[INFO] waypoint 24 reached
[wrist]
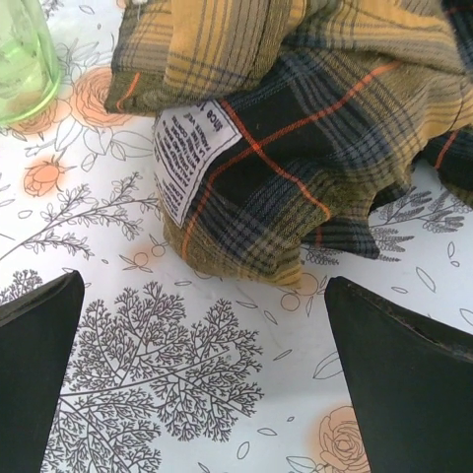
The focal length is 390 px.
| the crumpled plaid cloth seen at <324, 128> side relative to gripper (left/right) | right |
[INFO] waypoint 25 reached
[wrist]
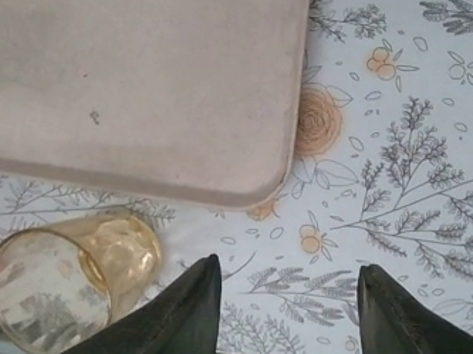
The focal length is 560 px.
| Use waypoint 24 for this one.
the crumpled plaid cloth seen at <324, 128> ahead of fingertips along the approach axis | 2.8 centimeters |
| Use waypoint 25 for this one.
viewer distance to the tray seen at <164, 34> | 32.1 centimeters |
